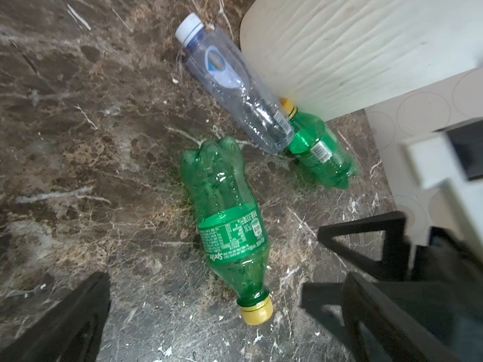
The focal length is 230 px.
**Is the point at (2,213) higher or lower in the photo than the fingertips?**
Higher.

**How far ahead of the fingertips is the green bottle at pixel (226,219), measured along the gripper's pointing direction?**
0.092 meters.

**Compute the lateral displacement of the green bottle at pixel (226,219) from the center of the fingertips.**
0.003 meters right.

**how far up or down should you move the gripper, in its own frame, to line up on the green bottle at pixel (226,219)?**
0.049 meters down.

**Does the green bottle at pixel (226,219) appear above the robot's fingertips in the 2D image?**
Yes.

